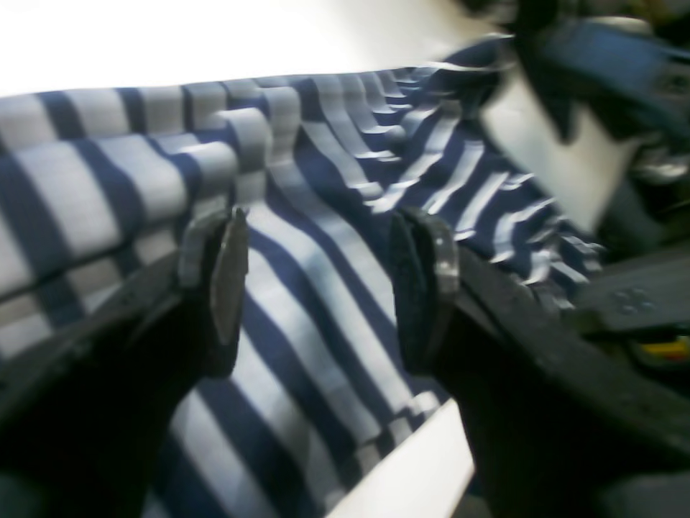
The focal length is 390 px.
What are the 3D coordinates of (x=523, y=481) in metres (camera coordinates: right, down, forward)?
(0.031, 0.039, 0.070)

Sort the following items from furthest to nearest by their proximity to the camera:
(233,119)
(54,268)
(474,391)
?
1. (233,119)
2. (54,268)
3. (474,391)

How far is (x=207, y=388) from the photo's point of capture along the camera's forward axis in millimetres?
141

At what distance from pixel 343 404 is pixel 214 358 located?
9.8 centimetres

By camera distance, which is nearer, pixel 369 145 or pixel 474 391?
pixel 474 391

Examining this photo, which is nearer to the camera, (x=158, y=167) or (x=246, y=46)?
(x=158, y=167)

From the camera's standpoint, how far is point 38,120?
0.432 feet

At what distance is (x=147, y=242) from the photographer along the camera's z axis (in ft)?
0.486

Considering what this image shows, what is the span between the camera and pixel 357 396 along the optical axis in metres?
0.177

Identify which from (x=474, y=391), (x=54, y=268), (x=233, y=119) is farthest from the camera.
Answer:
(x=233, y=119)

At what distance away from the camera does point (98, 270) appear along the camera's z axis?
5.32 inches

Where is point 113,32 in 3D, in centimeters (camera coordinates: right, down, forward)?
(-10.3, -10.1, 16.8)

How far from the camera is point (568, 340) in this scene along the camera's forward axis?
0.066 m

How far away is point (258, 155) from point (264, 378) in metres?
0.102

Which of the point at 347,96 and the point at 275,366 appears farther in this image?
the point at 347,96

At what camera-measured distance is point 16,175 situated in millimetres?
122

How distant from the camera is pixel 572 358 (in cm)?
6.2

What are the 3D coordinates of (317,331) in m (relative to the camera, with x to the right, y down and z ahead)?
(-0.013, 0.032, 0.173)

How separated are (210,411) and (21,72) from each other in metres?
0.146

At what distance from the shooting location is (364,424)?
17.7cm

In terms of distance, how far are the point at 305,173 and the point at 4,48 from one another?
5.16 inches

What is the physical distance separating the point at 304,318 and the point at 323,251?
3.6cm
